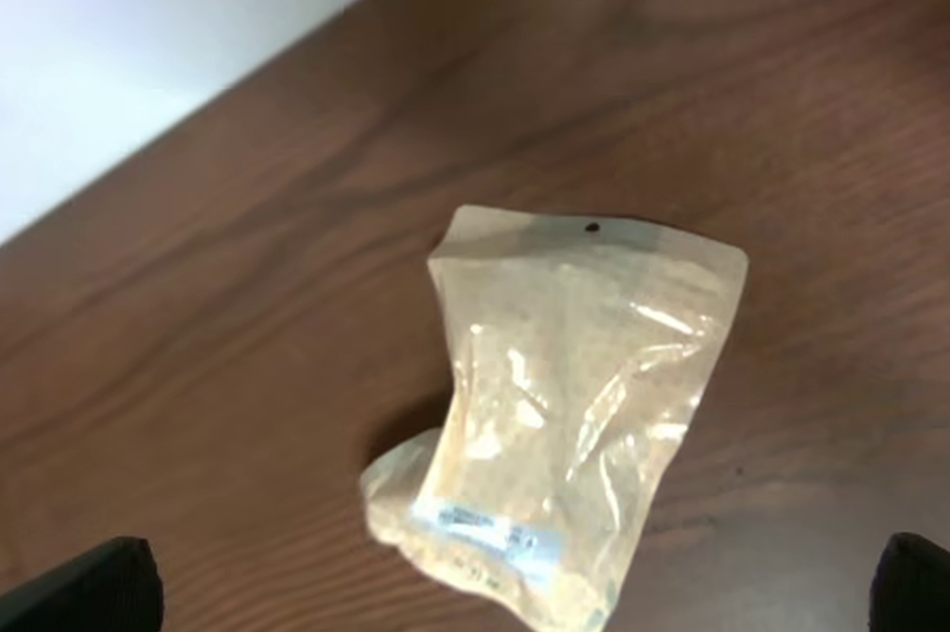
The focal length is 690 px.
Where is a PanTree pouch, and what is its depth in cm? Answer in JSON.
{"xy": [590, 302], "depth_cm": 31.5}
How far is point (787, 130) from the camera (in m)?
0.33
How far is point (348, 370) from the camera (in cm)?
40.5
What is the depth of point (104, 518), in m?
0.46
